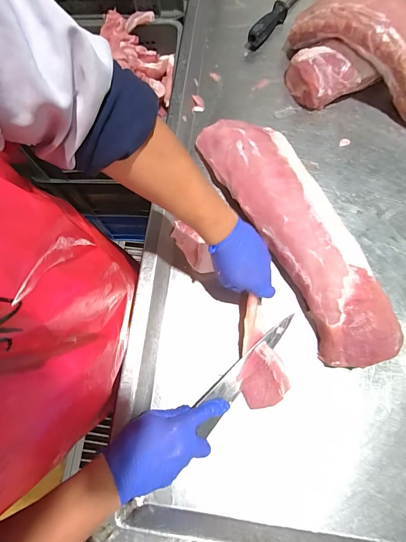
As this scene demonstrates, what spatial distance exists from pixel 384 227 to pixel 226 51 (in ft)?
1.691

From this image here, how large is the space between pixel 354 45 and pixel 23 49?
610mm

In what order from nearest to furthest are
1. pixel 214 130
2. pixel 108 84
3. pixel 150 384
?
pixel 108 84
pixel 150 384
pixel 214 130

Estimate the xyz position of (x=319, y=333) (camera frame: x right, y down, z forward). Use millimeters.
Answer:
(182, 97, 483)

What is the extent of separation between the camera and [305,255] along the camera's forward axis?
1.591 feet

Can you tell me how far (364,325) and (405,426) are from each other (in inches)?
6.39

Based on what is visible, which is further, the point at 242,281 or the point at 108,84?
the point at 242,281

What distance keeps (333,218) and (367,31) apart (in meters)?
0.355

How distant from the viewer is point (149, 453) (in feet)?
1.217

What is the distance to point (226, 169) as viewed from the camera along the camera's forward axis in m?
0.549

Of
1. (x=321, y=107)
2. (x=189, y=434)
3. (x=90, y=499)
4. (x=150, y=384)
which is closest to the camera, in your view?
(x=90, y=499)

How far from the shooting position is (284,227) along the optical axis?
496 millimetres

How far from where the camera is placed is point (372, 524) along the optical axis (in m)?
0.420

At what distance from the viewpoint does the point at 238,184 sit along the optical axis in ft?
1.747

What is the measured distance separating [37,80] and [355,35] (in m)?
0.595

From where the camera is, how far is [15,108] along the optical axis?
243 millimetres

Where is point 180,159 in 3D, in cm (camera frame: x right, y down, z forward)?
(-2.6, -12.6, 34.2)

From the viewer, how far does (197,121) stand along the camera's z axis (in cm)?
63.1

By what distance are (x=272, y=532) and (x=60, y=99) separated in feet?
1.826

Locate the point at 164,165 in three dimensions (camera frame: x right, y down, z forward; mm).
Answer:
(-43, -119, 340)

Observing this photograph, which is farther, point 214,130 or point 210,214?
point 214,130

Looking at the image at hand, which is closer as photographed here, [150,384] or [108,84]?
[108,84]

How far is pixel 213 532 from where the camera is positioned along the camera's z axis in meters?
0.406
